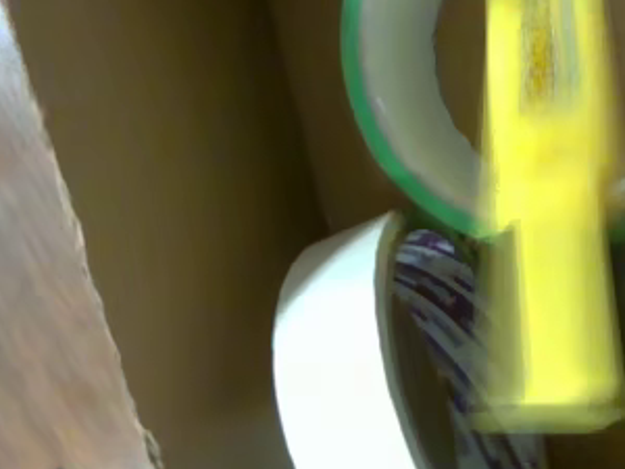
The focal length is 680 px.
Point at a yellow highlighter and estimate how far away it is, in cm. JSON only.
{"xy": [561, 392], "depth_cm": 11.6}
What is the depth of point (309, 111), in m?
0.209
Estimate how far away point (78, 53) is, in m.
0.130
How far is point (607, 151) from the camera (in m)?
0.129
